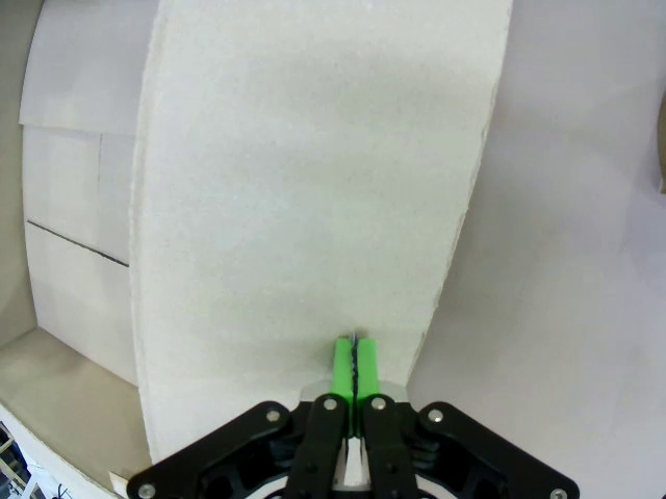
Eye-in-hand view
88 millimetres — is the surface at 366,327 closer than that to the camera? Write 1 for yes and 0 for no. 0
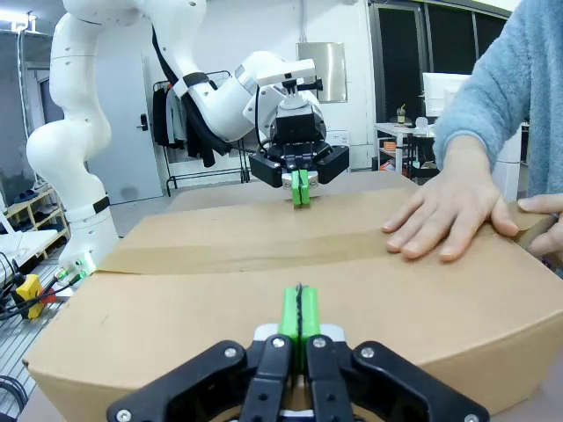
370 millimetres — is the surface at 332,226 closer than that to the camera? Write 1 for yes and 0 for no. 1
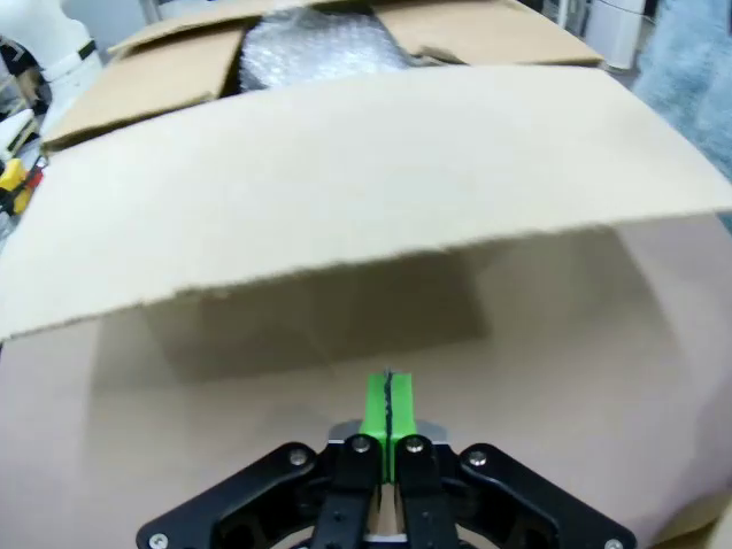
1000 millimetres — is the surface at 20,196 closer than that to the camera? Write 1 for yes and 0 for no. 1
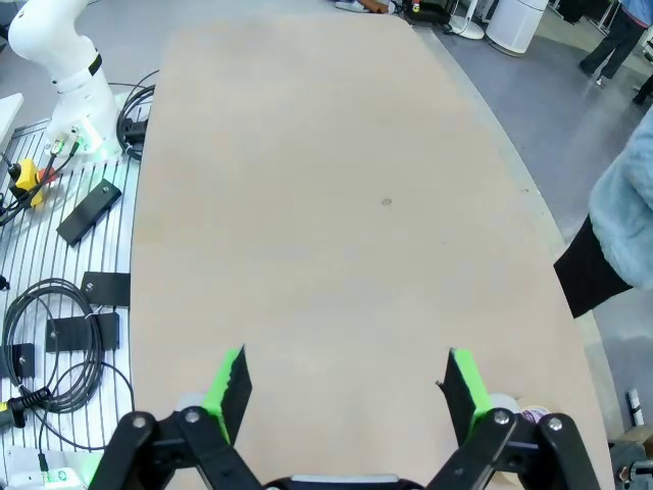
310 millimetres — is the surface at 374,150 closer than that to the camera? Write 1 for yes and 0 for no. 0
